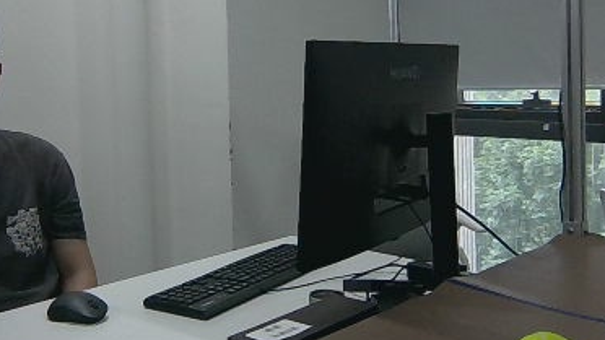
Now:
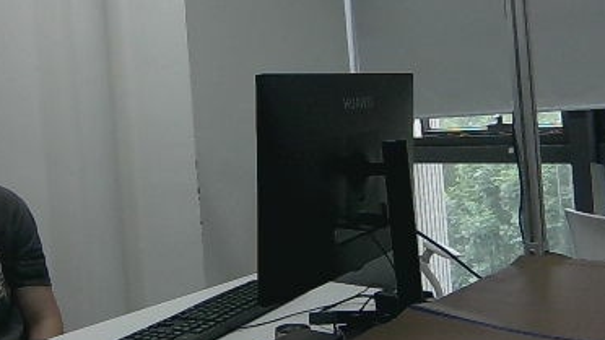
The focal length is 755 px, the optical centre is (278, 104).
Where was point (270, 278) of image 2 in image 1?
[309, 245]
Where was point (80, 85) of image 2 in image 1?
[118, 40]
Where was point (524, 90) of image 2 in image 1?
[574, 67]
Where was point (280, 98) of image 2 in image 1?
[328, 65]
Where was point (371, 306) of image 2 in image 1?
[404, 276]
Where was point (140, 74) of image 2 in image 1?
[178, 32]
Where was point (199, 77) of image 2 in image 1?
[236, 38]
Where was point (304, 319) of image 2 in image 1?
[338, 285]
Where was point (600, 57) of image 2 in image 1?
out of view
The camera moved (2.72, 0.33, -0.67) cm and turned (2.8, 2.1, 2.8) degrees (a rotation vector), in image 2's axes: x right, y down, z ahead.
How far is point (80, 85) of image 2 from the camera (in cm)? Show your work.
In image 1: (118, 40)
Lens distortion: small
With the camera's turn undone = (118, 40) rotated by (-2.8, -2.1, -2.8) degrees = (87, 85)
Shift in x = 87 - 80 = 7 px, too small to triangulate
Depth by eye ≈ 262.8 cm
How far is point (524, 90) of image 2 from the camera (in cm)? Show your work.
In image 1: (574, 67)
Lens distortion: small
With the camera's turn undone = (574, 67) rotated by (-2.8, -2.1, -2.8) degrees = (541, 91)
Shift in x = 541 - 524 = 17 px
Pixels from centre = 541 - 278 = 263 px
Depth = (focal length × move right - pixels from centre × move ahead) / shift = (755 × 2.72 - 263 × (-0.67)) / 17 = (2053.6 - (-176.21)) / 17 = 2229.81 / 17 = 131.2 cm
